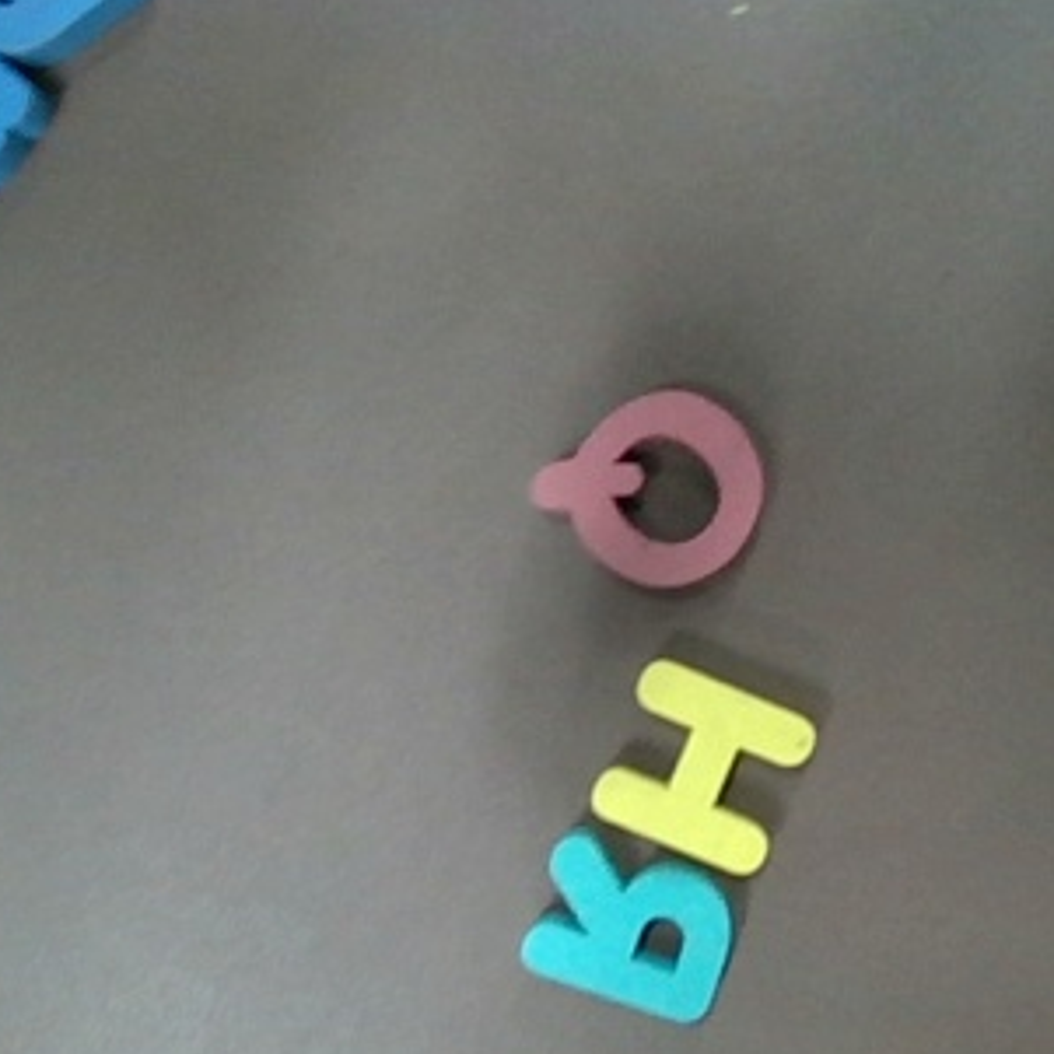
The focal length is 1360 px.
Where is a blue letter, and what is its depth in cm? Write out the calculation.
Location: (593, 954)
Edge pixels: (564, 904), (727, 959)
Apparent size = √((727 - 564)² + (959 - 904)²) = 172 px
Real size ≈ 3.0 cm
Distance = focal length · real size / apparent size = 1360 · 3.0 / 172 = 23.7 cm
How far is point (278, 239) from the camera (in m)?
0.237
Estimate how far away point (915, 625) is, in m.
0.236
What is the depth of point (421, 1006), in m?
0.244
